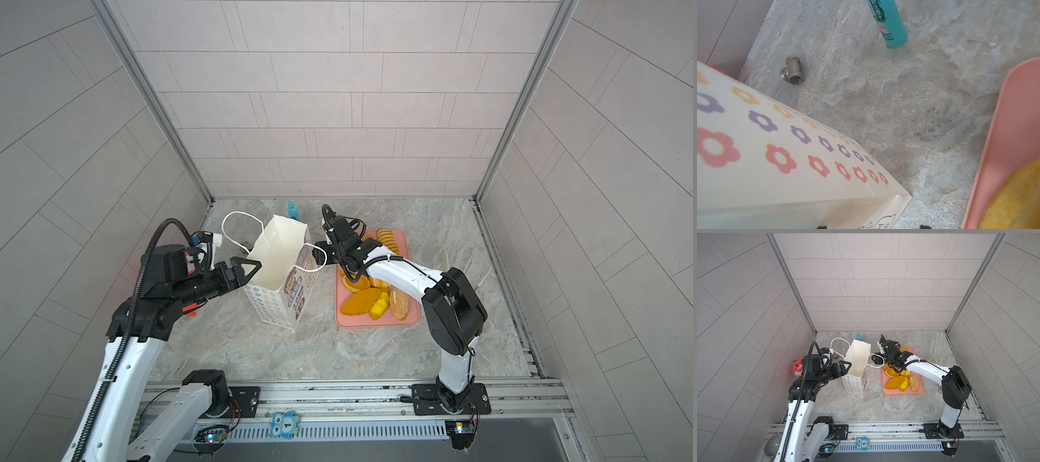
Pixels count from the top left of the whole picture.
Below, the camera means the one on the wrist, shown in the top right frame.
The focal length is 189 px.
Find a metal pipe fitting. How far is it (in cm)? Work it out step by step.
Location: (793, 74)
Edges: (780, 73), (801, 68)
Span in pixels = √((801 - 780)² + (73 - 68)²) = 22 px
Real span ≈ 4.0 cm
Depth = focal length · real span / span in pixels = 189 · 4.0 / 22 = 34.4 cm
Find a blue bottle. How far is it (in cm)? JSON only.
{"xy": [880, 5], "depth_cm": 22.8}
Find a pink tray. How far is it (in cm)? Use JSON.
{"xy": [1035, 100], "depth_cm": 20.0}
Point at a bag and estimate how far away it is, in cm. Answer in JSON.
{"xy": [728, 152], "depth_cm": 7.2}
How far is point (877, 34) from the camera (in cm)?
31.5
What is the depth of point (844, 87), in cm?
31.7
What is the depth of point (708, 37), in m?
0.445
